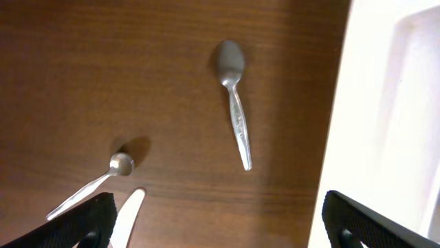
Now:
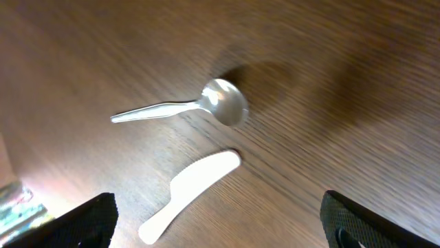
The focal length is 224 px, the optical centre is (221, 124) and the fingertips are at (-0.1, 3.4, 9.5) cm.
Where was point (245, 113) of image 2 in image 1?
[133, 166]
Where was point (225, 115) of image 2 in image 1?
[125, 170]
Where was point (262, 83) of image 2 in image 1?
[136, 148]
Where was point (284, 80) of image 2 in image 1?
[146, 143]
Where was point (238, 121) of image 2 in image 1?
[131, 171]
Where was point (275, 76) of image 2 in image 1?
[141, 142]
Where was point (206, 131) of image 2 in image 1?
[119, 187]
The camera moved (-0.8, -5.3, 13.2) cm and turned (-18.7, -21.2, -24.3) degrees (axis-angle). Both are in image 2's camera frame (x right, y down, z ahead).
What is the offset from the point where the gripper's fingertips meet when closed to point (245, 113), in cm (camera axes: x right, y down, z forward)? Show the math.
In image 1: (133, 166)
Lens distortion: small
Without the rotation = (133, 166) rotated by (18.7, 21.2, 24.3) degrees = (224, 72)
Shift in y = 72 − 113 = -41 px
Pixels from centre = 72 − 124 = -52 px
Depth = (focal length × move down − pixels from centre × move ahead) ÷ shift = (224 × (-5.3) − (-52) × 13.2) ÷ (-41) = (-1187.2 − (-686.4)) ÷ (-41) = -500.8 ÷ (-41) = 12.2 cm
Right of the camera = (x − centre x) × depth ÷ focal length = (245 − 221) × 12.2 ÷ 224 = 1.3 cm
Down from the camera = (y − centre y) × depth ÷ focal length = (113 − 124) × 12.2 ÷ 224 = -0.6 cm
From the fingertips = (right, down, depth) − fingertips = (1.3, -0.6, 12.2) − (-0.1, 3.4, 9.5) = (1.4, -4.0, 2.7) cm
Between the fingers? no
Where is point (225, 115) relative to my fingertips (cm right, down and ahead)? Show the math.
In image 1: (125, 170)
Lens distortion: small
Without the rotation = (125, 170) rotated by (18.7, 21.2, 24.3) degrees = (217, 73)
Shift in y = 73 − 115 = -42 px
Pixels from centre = 73 − 124 = -51 px
Depth = (focal length × move down − pixels from centre × move ahead) ÷ shift = (224 × (-5.3) − (-51) × 13.2) ÷ (-42) = (-1187.2 − (-673.2)) ÷ (-42) = -514 ÷ (-42) = 12.2 cm
Right of the camera = (x − centre x) × depth ÷ focal length = (225 − 221) × 12.2 ÷ 224 = 0.2 cm
Down from the camera = (y − centre y) × depth ÷ focal length = (115 − 124) × 12.2 ÷ 224 = -0.5 cm
From the fingertips = (right, down, depth) − fingertips = (0.2, -0.5, 12.2) − (-0.1, 3.4, 9.5) = (0.3, -3.9, 2.7) cm
Between the fingers? no
